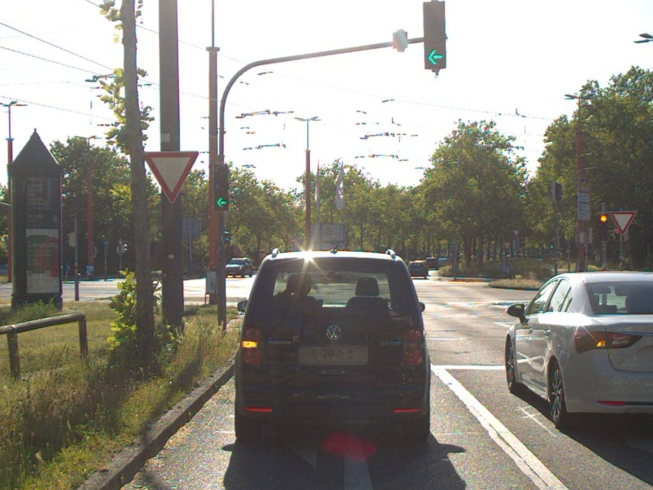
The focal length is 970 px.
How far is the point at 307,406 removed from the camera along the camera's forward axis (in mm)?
7958

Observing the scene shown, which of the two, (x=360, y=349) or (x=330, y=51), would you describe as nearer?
(x=360, y=349)

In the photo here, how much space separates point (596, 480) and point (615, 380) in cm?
160

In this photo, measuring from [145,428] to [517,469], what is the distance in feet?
10.1

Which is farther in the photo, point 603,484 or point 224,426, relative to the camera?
point 224,426

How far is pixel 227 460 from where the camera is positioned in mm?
7673

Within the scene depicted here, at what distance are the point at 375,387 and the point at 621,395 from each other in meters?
2.22

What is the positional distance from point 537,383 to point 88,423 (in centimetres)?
506

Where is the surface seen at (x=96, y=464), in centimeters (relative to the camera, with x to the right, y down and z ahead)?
(-158, 144, 667)

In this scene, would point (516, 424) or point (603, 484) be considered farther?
point (516, 424)

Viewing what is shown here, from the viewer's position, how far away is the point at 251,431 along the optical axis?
8308mm

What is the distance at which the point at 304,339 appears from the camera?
7952mm

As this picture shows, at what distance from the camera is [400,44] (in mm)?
17134

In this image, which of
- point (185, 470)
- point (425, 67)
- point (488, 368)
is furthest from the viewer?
point (425, 67)

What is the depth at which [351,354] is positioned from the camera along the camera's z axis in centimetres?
802

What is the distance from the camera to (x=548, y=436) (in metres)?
8.78

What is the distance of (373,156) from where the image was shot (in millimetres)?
36913

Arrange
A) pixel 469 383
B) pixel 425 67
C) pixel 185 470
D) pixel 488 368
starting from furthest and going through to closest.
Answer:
pixel 425 67, pixel 488 368, pixel 469 383, pixel 185 470

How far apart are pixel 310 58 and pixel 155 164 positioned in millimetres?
4492

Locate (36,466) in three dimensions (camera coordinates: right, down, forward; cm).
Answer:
(-196, 143, 658)

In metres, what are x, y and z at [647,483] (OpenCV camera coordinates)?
(2.30, 1.63, 6.90)

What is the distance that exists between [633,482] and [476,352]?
34.7 ft

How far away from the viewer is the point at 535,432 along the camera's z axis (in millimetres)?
8830
